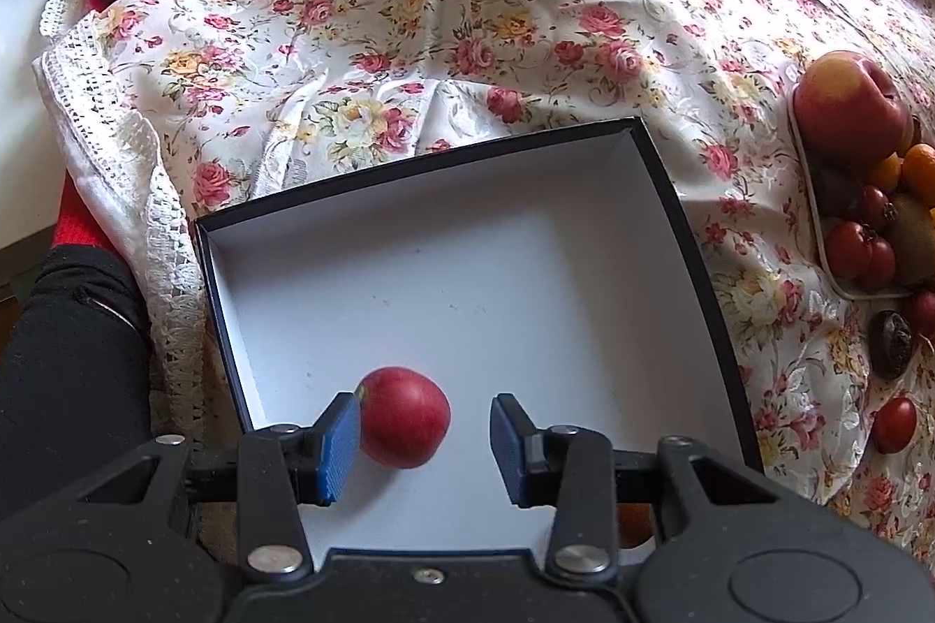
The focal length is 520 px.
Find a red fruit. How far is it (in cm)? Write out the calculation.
Location: (404, 410)
Edge pixels: (400, 367), (409, 468)
Apparent size = sqrt((409 - 400)^2 + (468 - 367)^2) = 101 px
Actual size ≈ 3.8 cm
Distance from the camera = focal length * actual size / apparent size = 520 * 3.8 / 101 = 19.6 cm
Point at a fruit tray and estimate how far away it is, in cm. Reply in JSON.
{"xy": [540, 268], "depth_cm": 24.9}
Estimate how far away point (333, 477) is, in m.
0.105
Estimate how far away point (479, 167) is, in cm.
23.4
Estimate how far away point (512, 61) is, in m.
0.290
